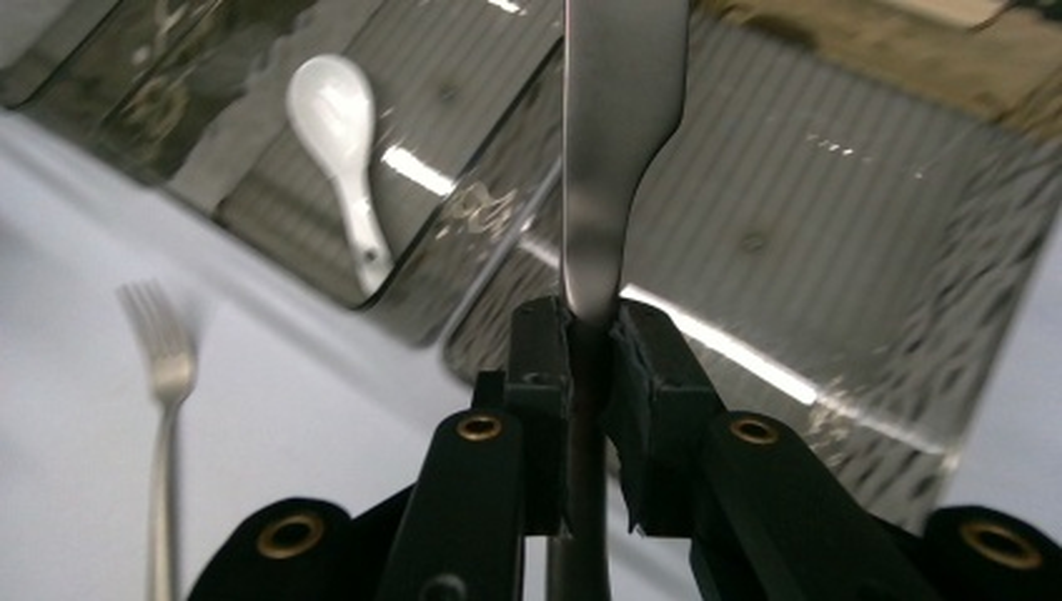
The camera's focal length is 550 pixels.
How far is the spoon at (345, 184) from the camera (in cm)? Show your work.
Actual size: about 13.1 cm
Endpoints: (320, 56), (368, 294)
Apparent size = sqrt((368 - 320)^2 + (294 - 56)^2) = 243 px
Depth = focal length * actual size / apparent size = 550 * 13.1 / 243 = 29.7 cm
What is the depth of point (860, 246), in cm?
25.4
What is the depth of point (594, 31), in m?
0.09
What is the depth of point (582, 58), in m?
0.09
